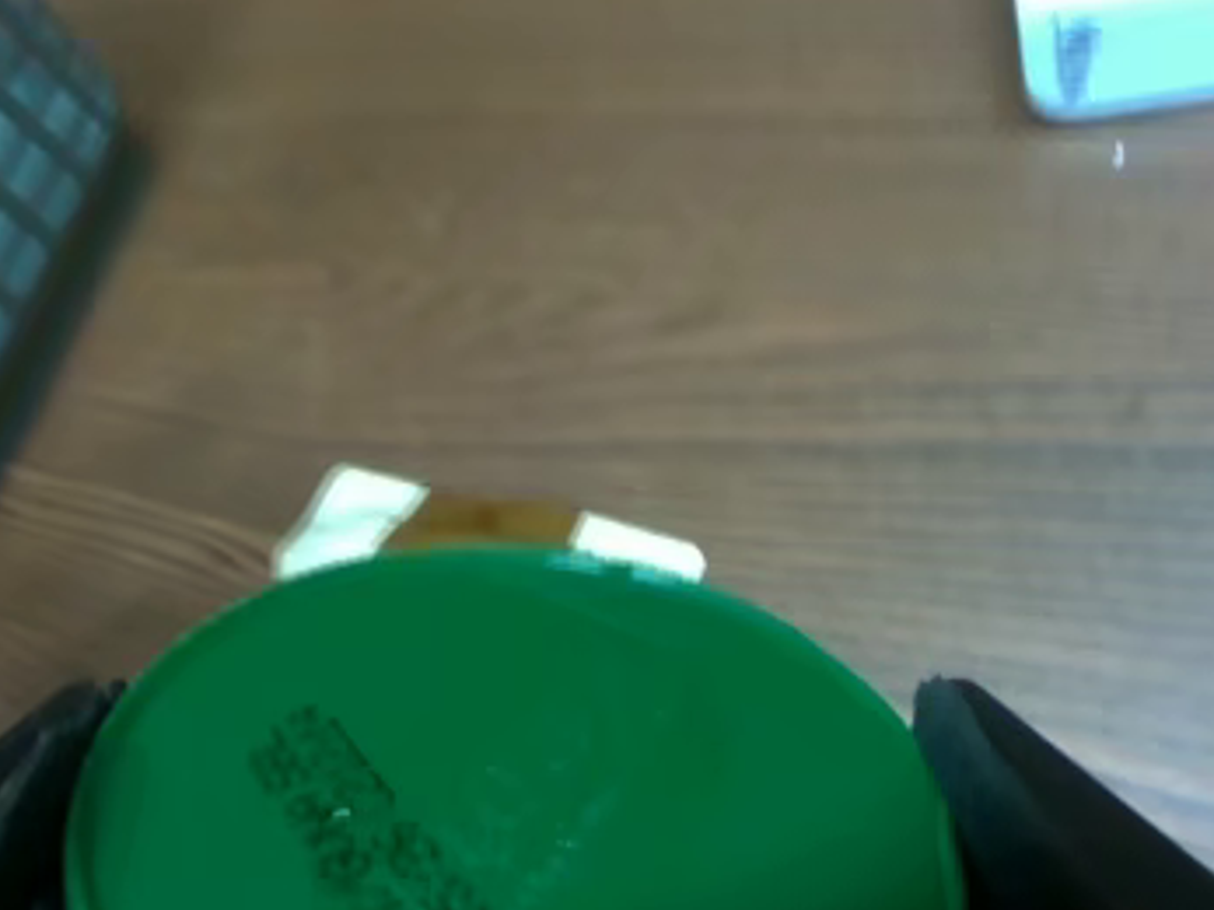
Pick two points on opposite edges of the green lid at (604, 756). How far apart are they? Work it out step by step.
Actual span ≈ 6.0 cm
Edge pixels: (92, 756), (918, 756)
Span in pixels = 918 − 92 = 826 px
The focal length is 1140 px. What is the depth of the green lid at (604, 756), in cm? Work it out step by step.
Distance from the camera = focal length × actual span / span in pixels = 1140 × 6.0 / 826 = 8.3 cm
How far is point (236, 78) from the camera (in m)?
0.612
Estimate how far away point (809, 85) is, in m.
0.456
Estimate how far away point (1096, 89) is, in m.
0.391
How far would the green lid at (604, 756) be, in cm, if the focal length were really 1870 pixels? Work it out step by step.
Distance from the camera = focal length × actual span / span in pixels = 1870 × 6.0 / 826 = 13.6 cm
